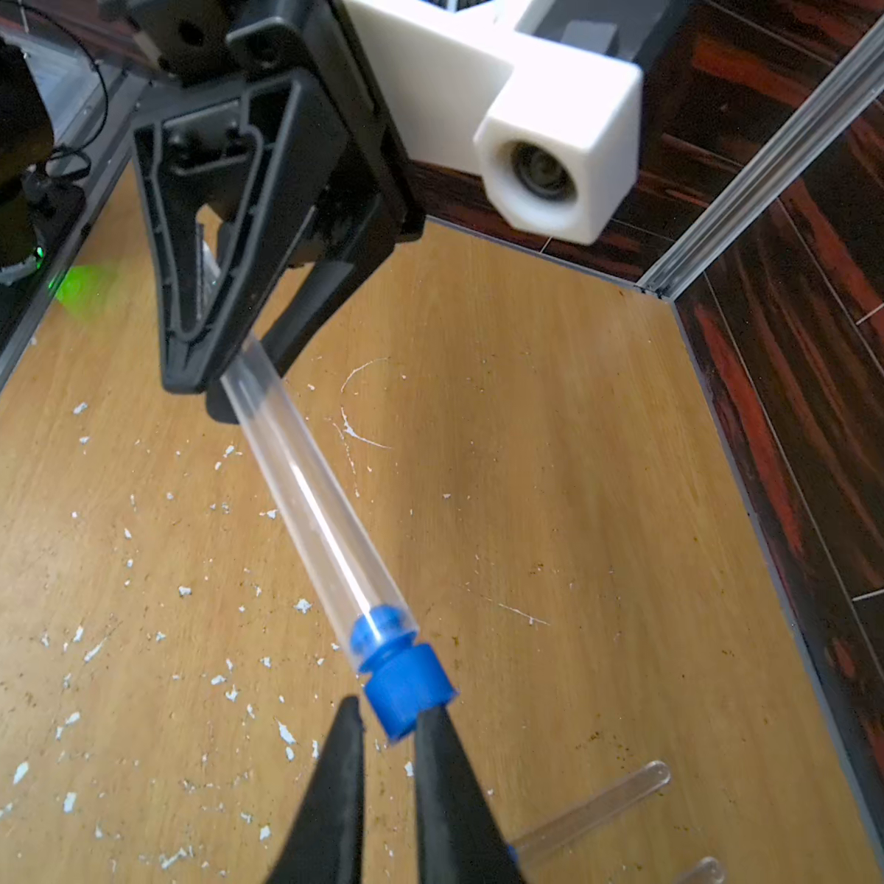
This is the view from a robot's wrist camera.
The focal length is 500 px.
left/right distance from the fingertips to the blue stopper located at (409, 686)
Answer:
Something like 0.6 cm right.
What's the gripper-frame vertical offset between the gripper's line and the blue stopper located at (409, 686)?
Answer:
Jog 0.3 cm up.
